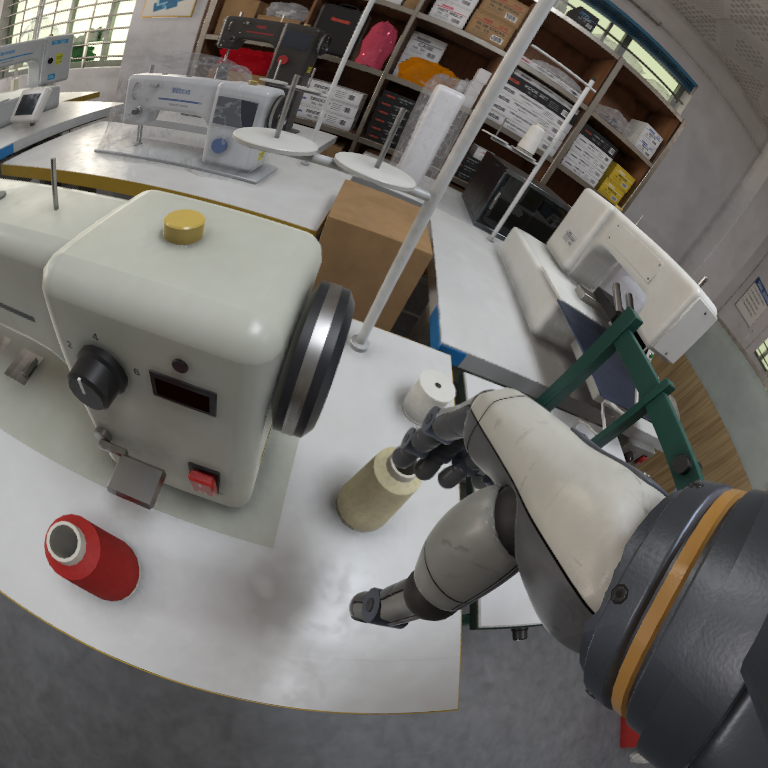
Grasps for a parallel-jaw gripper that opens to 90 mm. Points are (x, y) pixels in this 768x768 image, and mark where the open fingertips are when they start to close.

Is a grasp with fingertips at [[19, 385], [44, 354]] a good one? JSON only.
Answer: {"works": true}

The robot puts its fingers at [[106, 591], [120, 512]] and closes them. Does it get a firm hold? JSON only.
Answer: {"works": false, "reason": "slips"}

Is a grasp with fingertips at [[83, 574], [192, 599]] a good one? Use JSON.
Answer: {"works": false, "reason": "finger_hits_object"}

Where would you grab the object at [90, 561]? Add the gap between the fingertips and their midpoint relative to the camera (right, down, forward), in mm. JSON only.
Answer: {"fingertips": [[68, 594], [99, 513]], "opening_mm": 70, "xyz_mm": [-219, 123, 167]}

